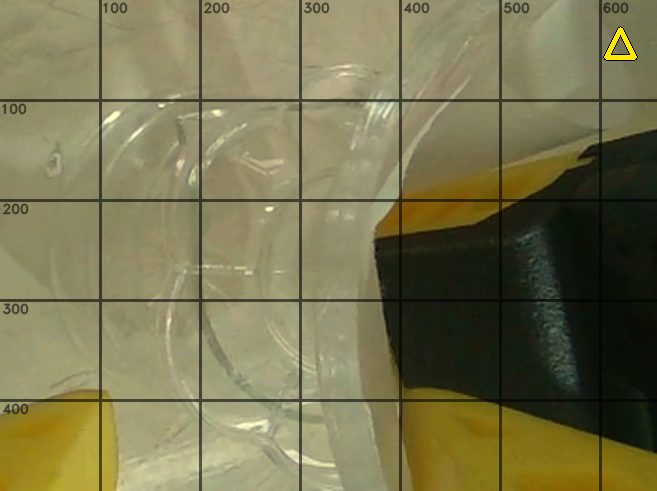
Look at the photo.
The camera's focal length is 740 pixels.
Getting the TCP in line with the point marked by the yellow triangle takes 73 mm to the right and 27 mm up.
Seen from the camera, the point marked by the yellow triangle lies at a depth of 146 mm.
